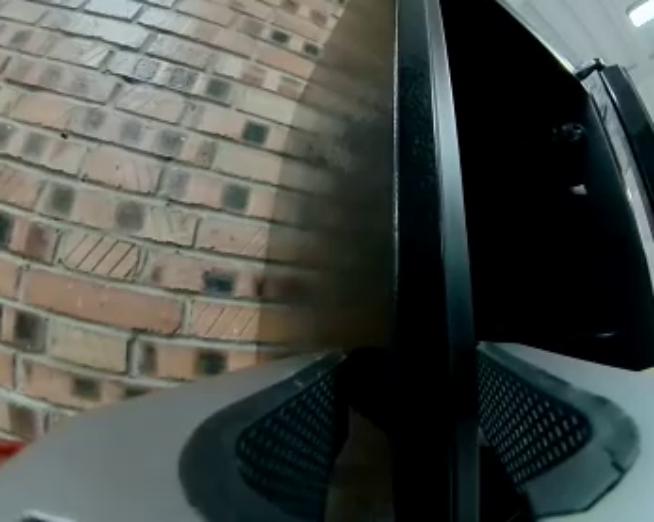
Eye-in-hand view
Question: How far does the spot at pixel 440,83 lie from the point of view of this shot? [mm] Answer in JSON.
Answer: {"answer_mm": 105}

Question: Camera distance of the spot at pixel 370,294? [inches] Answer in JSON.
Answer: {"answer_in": 4.3}

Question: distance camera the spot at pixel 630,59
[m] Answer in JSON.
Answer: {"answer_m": 1.151}

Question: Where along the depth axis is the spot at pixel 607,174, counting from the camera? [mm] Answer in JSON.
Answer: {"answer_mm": 231}

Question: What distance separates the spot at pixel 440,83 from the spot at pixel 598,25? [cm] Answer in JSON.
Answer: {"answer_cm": 277.4}

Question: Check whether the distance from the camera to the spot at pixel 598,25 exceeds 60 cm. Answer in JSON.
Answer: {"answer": true}

